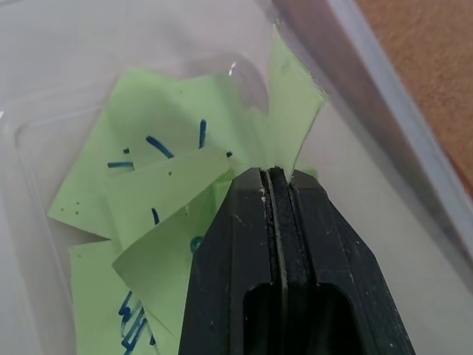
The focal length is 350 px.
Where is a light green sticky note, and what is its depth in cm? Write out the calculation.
Pixel: (162, 186)
Endpoints: (114, 216), (211, 147)
Span in the image = √((211 − 114)² + (216 − 147)²) = 119 px
Actual span ≈ 4.4 cm
Depth = focal length × actual span ÷ span in the image = 350 × 4.4 ÷ 119 = 12.9 cm
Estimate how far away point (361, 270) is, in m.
0.062
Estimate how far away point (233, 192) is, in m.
0.079
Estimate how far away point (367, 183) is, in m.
0.161
